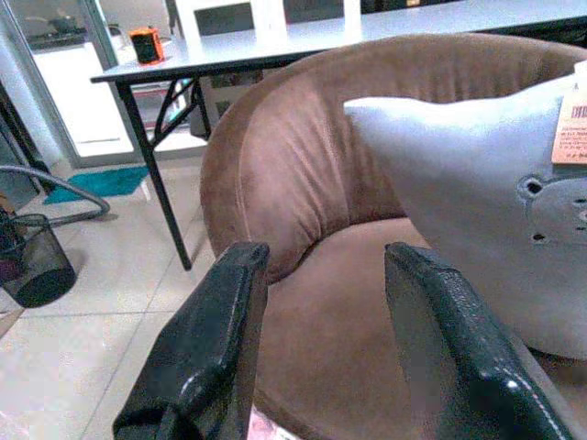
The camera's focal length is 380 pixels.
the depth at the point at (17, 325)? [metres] 1.194
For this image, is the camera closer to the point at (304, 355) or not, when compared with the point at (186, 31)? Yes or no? yes
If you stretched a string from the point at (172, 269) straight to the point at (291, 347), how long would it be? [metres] 0.883
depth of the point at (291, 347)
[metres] 0.577
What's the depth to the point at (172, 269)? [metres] 1.342
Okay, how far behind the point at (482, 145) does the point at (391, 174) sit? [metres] 0.080
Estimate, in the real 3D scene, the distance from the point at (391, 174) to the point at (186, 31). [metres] 1.369
